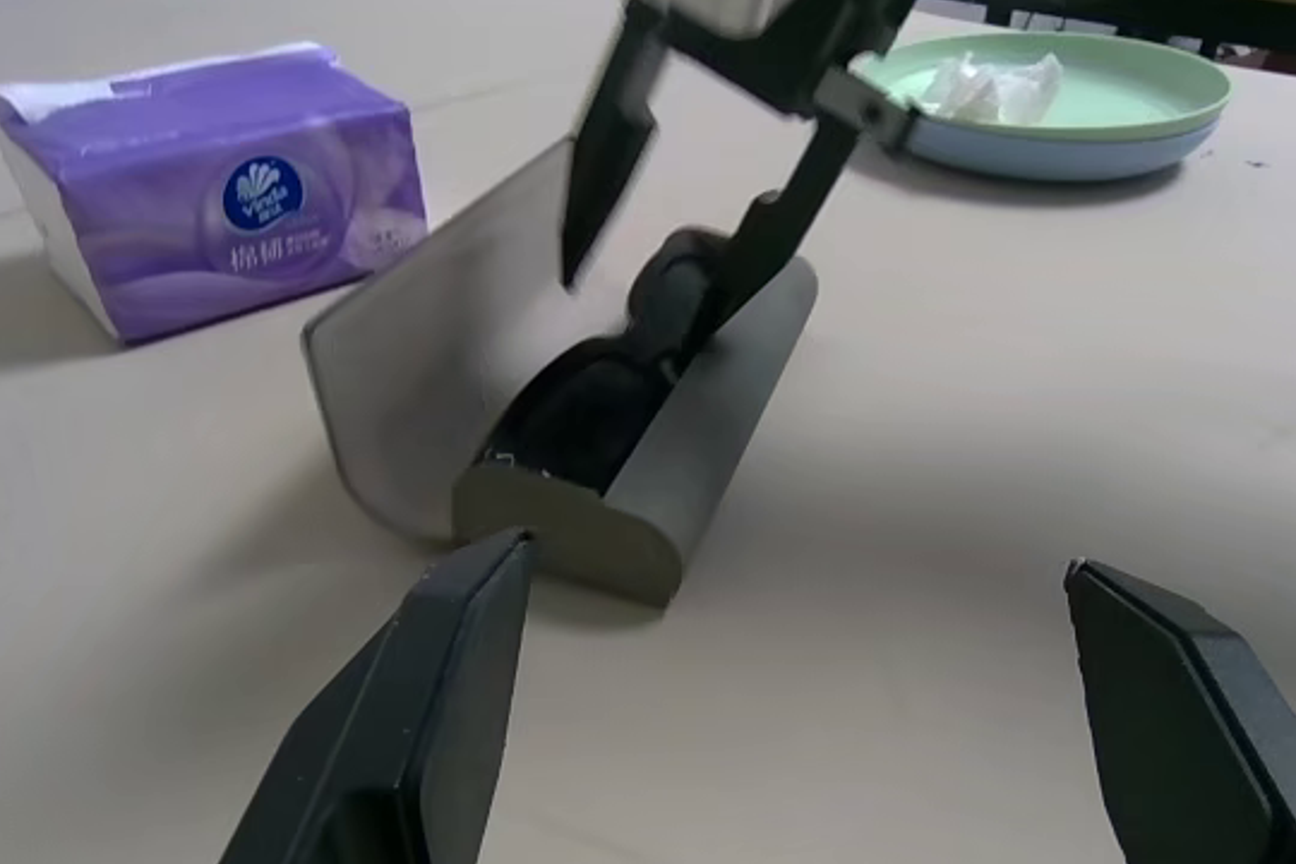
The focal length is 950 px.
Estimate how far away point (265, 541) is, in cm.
25.1
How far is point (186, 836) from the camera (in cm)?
18.5
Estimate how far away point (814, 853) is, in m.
0.186
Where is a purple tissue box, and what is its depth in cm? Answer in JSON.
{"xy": [205, 178], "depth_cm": 31.1}
